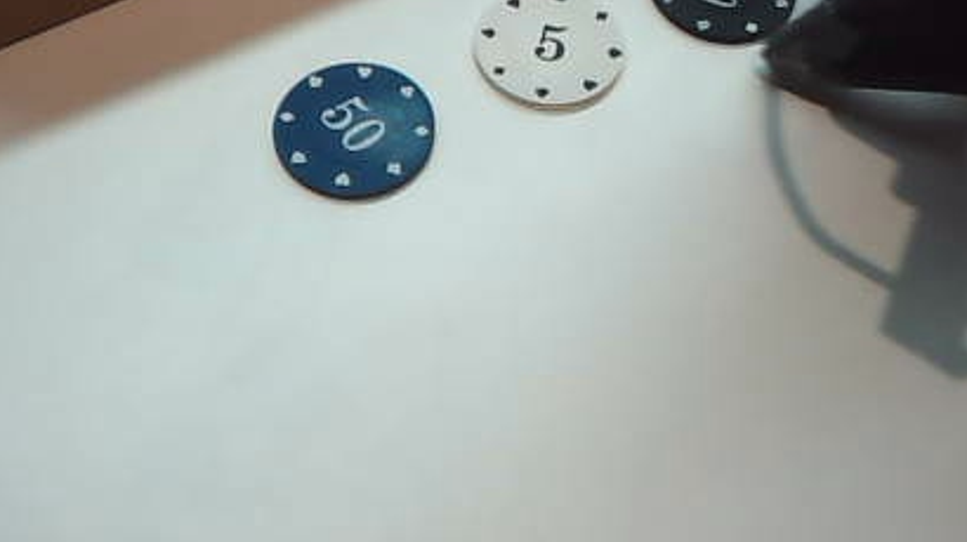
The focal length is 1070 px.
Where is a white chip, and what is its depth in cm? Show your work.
Position in the image: (550, 50)
Opposite edges: (475, 47), (623, 47)
Span in the image = 623 - 475 = 148 px
True span ≈ 3.7 cm
Depth = focal length * true span / span in the image = 1070 * 3.7 / 148 = 26.8 cm
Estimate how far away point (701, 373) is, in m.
0.225
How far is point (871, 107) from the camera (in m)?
0.263
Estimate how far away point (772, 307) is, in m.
0.234
